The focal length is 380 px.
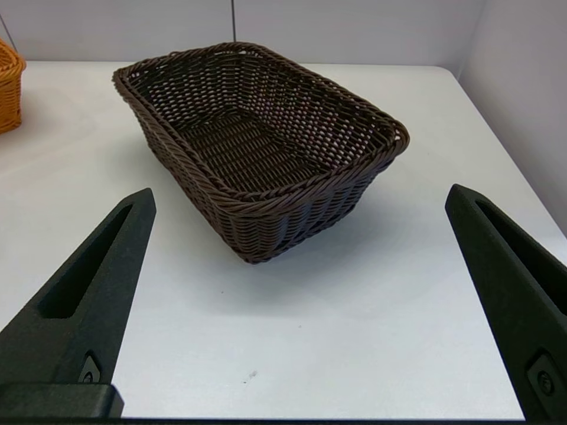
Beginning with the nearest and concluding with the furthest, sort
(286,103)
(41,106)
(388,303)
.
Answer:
1. (388,303)
2. (286,103)
3. (41,106)

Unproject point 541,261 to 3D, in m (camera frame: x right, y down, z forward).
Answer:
(0.059, 0.011, 0.090)

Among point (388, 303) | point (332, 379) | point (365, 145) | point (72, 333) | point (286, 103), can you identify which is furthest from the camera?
point (286, 103)

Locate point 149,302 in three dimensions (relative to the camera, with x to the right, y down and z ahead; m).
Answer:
(-0.109, 0.073, 0.304)

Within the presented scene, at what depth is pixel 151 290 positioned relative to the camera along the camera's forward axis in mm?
312

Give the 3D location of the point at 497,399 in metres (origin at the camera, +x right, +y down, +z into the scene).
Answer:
(0.142, 0.125, 0.259)

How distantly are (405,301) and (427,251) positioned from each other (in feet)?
0.206

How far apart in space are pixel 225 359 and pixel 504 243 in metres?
0.224

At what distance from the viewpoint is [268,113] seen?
481 millimetres

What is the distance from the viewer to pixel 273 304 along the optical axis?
0.307 m

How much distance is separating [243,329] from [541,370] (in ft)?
0.767

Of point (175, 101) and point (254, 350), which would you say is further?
point (175, 101)

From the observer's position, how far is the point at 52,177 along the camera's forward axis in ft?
1.359

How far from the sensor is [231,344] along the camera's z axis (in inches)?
11.05

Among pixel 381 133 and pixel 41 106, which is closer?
pixel 381 133

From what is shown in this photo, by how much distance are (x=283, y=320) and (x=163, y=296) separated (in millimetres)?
100

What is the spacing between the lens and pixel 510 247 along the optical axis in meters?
0.097

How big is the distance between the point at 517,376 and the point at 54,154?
50.1 cm

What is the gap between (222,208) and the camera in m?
0.265

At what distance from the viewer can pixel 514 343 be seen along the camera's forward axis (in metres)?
0.088

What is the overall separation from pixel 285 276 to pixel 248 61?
0.966 feet

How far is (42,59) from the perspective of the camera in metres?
0.643
